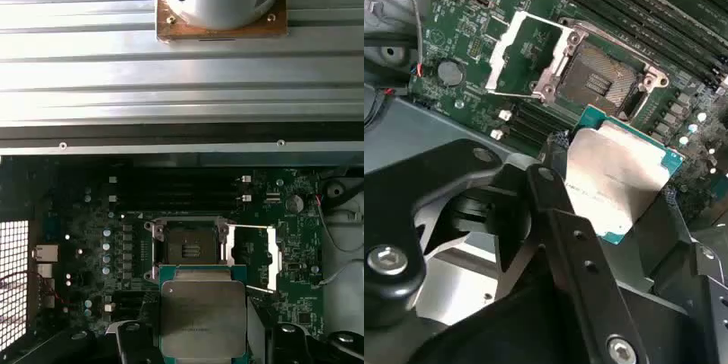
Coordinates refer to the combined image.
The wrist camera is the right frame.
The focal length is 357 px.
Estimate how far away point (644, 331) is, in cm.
8.0
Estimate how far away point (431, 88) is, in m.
0.31
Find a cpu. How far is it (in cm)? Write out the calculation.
Location: (621, 173)
Edges: (570, 146), (648, 205)
Size in pixels = sqrt((648 - 570)**2 + (205 - 146)**2) = 98 px
Real size ~ 4.3 cm
Distance = focal length * real size / size in pixels = 357 * 4.3 / 98 = 15.7 cm
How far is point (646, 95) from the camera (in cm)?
30.1
